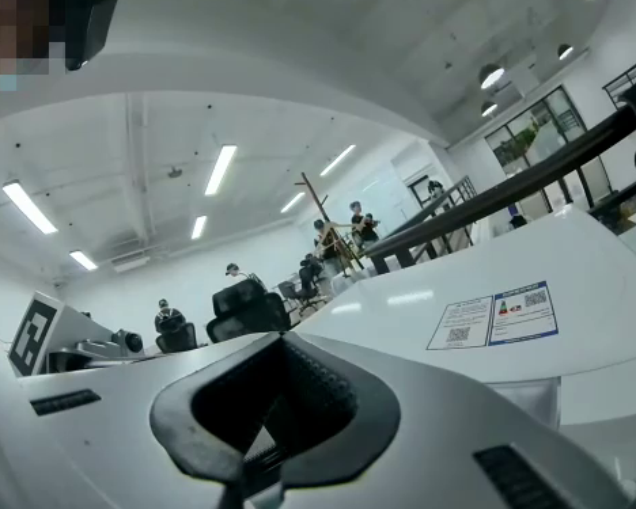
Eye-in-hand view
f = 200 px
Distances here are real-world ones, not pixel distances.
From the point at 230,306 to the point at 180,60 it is 4.6 ft.
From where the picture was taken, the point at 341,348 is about 0.3 ft away.
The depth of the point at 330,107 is 5.3 ft.
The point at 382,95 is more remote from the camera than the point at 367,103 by 0.9 ft.
